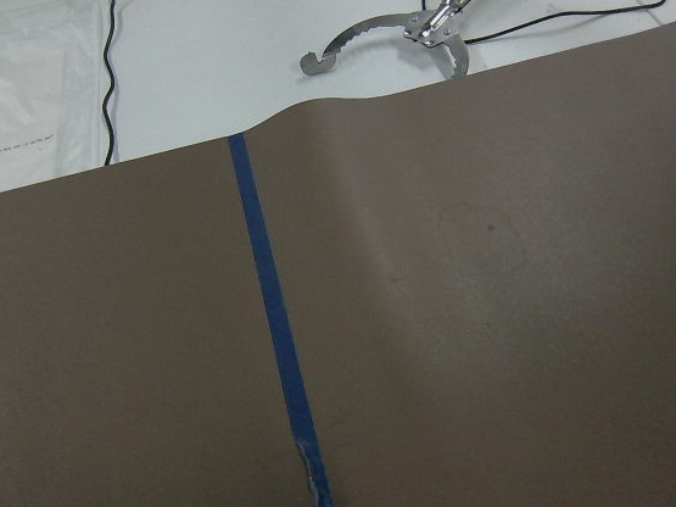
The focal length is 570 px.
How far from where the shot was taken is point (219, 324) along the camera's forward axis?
284mm

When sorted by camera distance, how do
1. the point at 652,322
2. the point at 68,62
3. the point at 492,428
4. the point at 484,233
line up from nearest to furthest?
the point at 492,428 → the point at 652,322 → the point at 484,233 → the point at 68,62

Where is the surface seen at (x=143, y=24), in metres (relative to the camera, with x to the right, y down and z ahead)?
(-0.208, -0.244, 0.610)

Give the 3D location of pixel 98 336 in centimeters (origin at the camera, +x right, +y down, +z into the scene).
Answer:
(-12.2, 4.2, 28.7)

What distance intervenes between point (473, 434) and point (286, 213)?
0.153m

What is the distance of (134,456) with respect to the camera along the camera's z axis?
25.2 centimetres

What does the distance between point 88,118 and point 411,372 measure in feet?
1.393

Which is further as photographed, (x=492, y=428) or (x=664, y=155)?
(x=664, y=155)

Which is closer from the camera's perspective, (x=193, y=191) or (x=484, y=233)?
(x=484, y=233)

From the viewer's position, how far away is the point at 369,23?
0.550 meters

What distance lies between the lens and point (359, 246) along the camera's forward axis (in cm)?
30.2

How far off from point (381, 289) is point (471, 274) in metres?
0.046

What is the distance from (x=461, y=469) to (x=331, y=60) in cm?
40.8

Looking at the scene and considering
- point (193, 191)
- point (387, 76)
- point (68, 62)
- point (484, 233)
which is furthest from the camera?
point (68, 62)

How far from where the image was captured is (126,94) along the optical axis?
0.551m

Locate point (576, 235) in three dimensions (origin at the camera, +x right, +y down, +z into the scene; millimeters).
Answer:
(124, -9, 295)

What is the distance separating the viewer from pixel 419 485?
0.234 meters

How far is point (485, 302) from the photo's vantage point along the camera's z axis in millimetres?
278

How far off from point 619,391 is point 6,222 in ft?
1.117

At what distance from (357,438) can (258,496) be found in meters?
0.048

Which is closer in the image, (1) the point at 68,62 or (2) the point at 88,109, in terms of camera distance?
(2) the point at 88,109

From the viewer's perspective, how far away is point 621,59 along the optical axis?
36.5cm

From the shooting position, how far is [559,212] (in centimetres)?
30.4
